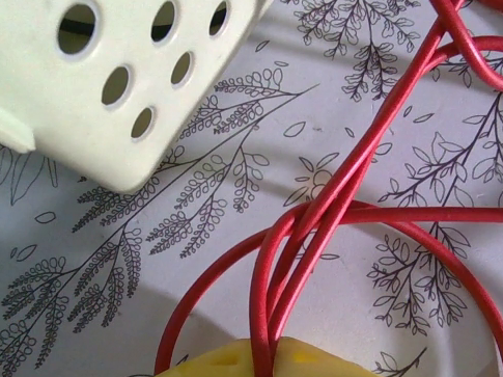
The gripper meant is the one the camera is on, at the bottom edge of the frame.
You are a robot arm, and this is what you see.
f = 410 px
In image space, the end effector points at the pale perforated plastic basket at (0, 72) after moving up.
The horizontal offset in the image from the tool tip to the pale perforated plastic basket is 31 millimetres left.
